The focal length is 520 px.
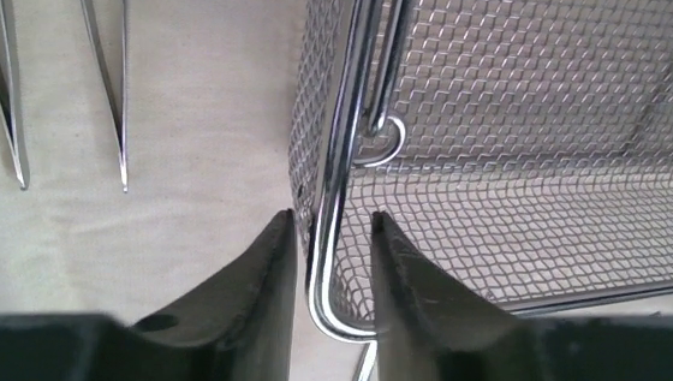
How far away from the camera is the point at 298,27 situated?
168 millimetres

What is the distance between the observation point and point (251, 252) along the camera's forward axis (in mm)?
110

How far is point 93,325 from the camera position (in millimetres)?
34

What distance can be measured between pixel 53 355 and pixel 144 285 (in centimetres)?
20.1

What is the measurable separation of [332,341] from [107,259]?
0.129 m

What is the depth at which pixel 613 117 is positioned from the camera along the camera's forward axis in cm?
23.4

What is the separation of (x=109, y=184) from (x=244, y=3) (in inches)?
3.23

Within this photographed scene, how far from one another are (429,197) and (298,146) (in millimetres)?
76

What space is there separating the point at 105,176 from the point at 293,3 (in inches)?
3.56

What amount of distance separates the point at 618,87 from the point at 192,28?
0.181m

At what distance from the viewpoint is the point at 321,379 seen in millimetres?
302

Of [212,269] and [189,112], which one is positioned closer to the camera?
[189,112]

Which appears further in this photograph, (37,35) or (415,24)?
(415,24)

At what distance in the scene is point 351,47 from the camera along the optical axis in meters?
0.101

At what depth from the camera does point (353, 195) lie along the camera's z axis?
0.726 ft

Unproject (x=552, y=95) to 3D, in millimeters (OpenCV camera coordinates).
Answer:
(92, -40, 217)

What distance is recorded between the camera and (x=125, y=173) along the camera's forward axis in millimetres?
185

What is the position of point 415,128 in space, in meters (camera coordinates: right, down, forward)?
(0.032, -0.025, 0.208)

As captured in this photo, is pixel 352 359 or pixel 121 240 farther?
pixel 352 359

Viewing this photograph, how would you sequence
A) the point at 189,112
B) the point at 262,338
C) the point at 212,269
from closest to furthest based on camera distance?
the point at 262,338 < the point at 189,112 < the point at 212,269

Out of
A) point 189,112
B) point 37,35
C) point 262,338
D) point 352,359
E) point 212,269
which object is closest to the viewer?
point 262,338

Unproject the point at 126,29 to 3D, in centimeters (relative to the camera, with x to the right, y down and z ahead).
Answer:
(-6.4, -4.9, 15.4)

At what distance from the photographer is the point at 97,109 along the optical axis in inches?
6.59
